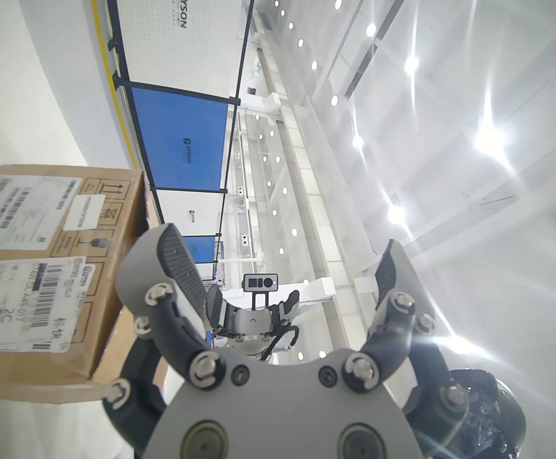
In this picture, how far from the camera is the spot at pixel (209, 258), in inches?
206.5in from the camera.
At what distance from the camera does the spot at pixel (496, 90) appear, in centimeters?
The depth is 300.5cm.
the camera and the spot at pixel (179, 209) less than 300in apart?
yep
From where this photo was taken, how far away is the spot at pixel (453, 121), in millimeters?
Estimated at 3659mm.
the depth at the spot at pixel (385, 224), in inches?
199.1in from the camera.
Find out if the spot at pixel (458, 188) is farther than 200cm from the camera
yep
